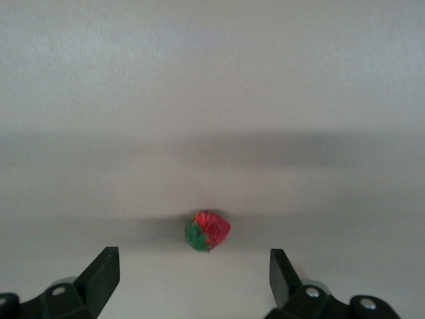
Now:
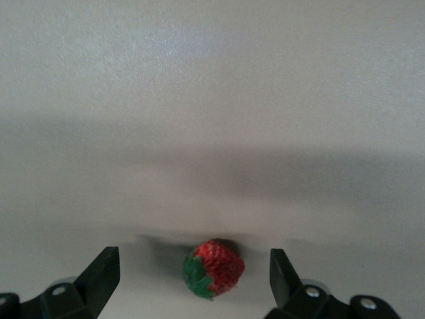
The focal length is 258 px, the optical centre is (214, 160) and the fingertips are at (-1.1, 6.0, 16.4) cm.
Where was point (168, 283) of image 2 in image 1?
[172, 245]
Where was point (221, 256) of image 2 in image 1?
[212, 219]
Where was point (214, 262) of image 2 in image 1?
[207, 224]
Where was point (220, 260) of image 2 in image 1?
[211, 222]
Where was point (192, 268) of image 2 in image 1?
[191, 230]
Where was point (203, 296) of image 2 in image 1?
[202, 249]
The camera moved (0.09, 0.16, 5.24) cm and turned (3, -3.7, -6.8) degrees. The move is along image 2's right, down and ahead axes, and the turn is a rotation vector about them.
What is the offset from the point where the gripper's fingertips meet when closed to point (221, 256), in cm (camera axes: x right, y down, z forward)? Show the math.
Match in image 1: (212, 219)
Lens distortion: small
Without the rotation = (212, 219) rotated by (-3, 3.7, 6.8) degrees = (221, 234)
Parallax in y = 234 - 256 = -22 px
Pixels from centre = 234 - 160 = 74 px
Depth = (focal length × move down - pixels from centre × move ahead) / parallax = (258 × 0.16 - 74 × 5.24) / (-22) = (41.28 - 387.76) / (-22) = -346.48 / (-22) = 15.7 cm
Right of the camera = (x - centre x) × depth / focal length = (221 - 214) × 15.7 / 258 = 0.4 cm
Down from the camera = (y - centre y) × depth / focal length = (256 - 160) × 15.7 / 258 = 5.8 cm
Offset = (right, down, depth) - fingertips = (0.4, 5.8, 15.7) - (-1.1, 6.0, 16.4) = (1.5, -0.2, -0.7) cm
Would the fingertips close on that exact spot? yes
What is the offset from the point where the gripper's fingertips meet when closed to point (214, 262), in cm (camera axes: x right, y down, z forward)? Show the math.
Match in image 1: (207, 224)
Lens distortion: small
Without the rotation = (207, 224) rotated by (-3, 3.7, 6.8) degrees = (215, 238)
Parallax in y = 238 - 262 = -24 px
Pixels from centre = 238 - 160 = 78 px
Depth = (focal length × move down - pixels from centre × move ahead) / parallax = (258 × 0.16 - 78 × 5.24) / (-24) = (41.28 - 408.72) / (-24) = -367.44 / (-24) = 15.3 cm
Right of the camera = (x - centre x) × depth / focal length = (214 - 214) × 15.3 / 258 = 0.0 cm
Down from the camera = (y - centre y) × depth / focal length = (262 - 160) × 15.3 / 258 = 6.0 cm
Offset = (right, down, depth) - fingertips = (0.0, 6.0, 15.3) - (-1.1, 6.0, 16.4) = (1.1, 0.0, -1.1) cm
Would the fingertips close on that exact spot? yes
